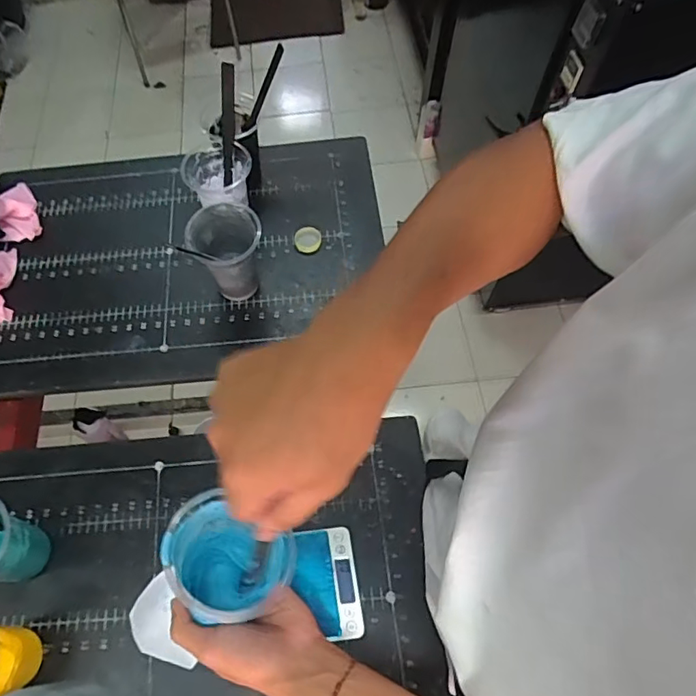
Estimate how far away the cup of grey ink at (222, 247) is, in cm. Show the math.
Opposite edges: (228, 203), (228, 300)
Physical span ≈ 12.4 cm
Span in the image = 300 - 203 = 97 px
Focal length ≈ 520 px
Distance from the camera = focal length × physical span / span in the image = 520 × 12.4 / 97 = 66.5 cm
